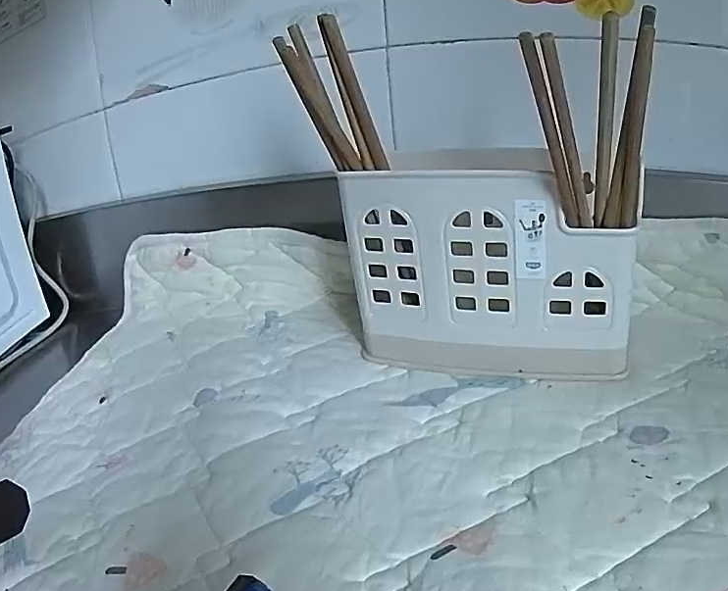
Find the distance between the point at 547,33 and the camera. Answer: approximately 261mm
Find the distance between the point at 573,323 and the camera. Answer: approximately 371mm
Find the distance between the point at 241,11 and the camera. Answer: approximately 513mm
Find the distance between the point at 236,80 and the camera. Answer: approximately 544mm
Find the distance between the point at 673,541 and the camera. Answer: approximately 239mm
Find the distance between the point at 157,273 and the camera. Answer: approximately 612mm
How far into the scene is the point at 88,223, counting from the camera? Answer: approximately 669mm
